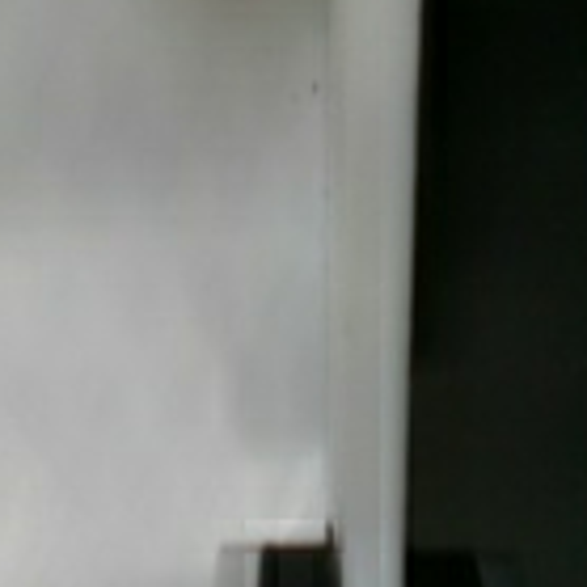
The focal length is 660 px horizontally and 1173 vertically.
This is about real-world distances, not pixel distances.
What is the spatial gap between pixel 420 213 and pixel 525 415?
0.084 ft

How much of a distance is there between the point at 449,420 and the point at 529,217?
0.069 ft

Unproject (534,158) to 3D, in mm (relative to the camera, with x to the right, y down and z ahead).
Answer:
(34, -11, 94)

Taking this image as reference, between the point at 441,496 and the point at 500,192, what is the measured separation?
2.9 centimetres

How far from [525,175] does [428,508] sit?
33 mm

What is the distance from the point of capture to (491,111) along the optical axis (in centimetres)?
9.2

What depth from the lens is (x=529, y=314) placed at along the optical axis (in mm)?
99

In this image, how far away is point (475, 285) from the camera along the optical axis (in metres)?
0.098

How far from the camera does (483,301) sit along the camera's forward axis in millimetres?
98

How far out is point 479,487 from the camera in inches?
4.14

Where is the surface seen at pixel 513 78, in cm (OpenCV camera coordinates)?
(3.1, -1.7, 9.1)

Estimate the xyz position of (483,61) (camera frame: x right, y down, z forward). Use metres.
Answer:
(0.026, -0.018, 0.091)

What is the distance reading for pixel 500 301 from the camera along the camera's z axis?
0.322 ft

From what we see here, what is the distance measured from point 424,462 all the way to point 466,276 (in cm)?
1.8

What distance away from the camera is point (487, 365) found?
0.100m

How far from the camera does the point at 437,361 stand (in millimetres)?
100

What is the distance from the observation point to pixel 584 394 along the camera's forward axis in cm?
10.2
